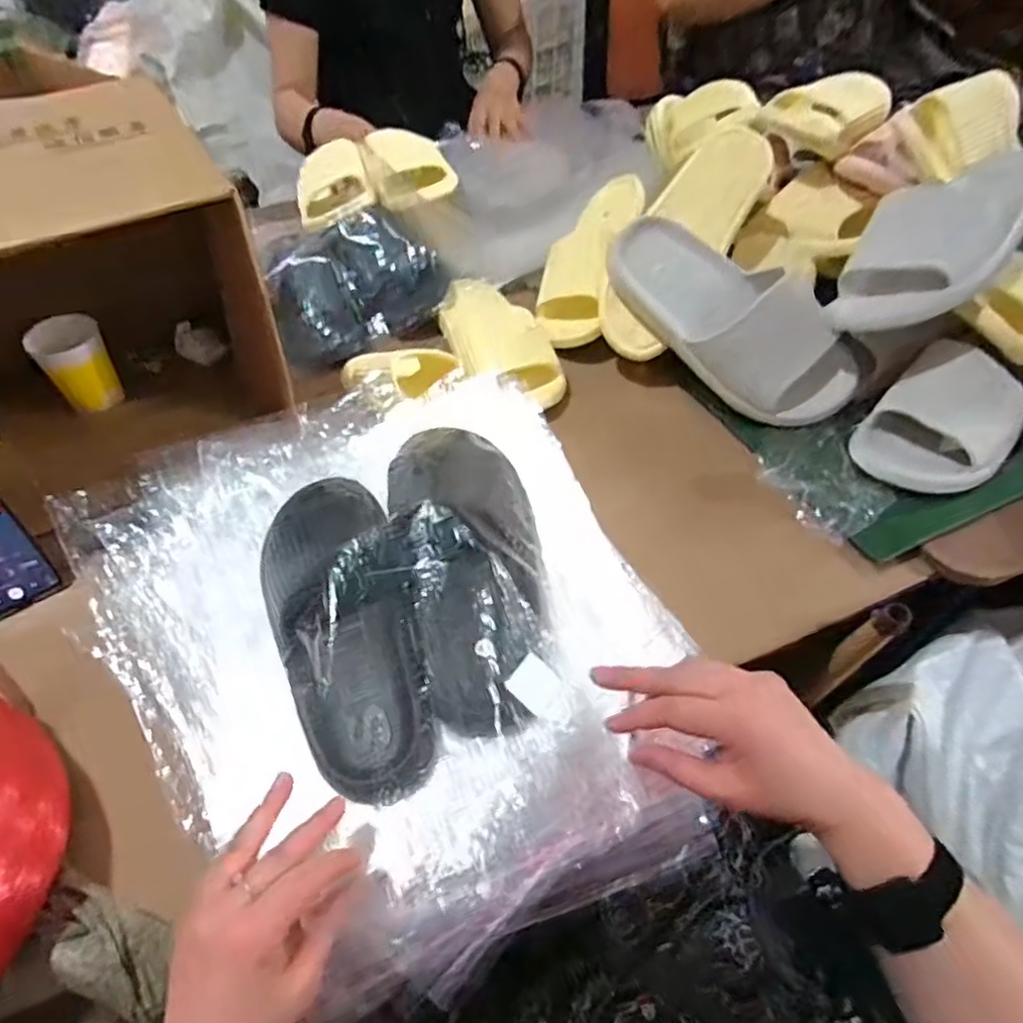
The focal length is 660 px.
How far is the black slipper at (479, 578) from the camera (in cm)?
48.5
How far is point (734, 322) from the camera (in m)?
0.60
